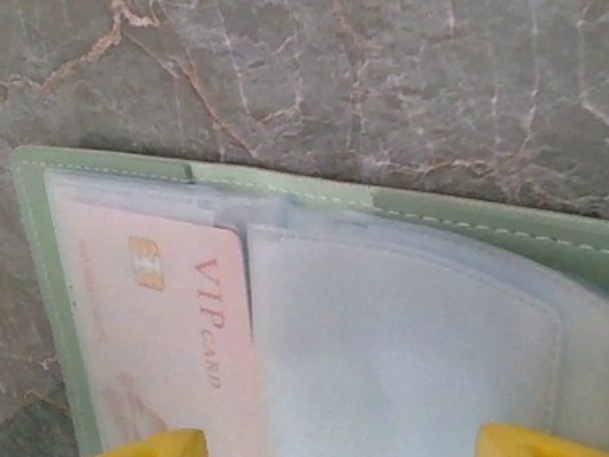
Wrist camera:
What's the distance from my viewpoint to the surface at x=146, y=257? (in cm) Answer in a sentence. The surface at x=146, y=257 is at a depth of 13.8 cm.
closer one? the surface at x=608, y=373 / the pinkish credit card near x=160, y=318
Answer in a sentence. Looking at the surface at x=608, y=373 and the pinkish credit card near x=160, y=318, what sits nearer the lens is the surface at x=608, y=373.
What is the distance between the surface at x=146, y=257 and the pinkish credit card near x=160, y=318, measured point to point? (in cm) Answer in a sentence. distance from the surface at x=146, y=257 to the pinkish credit card near x=160, y=318 is roughly 1.5 cm
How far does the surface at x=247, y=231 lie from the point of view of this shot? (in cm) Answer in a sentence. The surface at x=247, y=231 appears at a camera distance of 11.8 cm.
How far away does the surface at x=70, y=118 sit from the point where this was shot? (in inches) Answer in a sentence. Relative to the camera, the surface at x=70, y=118 sits at a depth of 6.2 in.
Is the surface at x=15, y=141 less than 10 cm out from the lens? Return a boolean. false
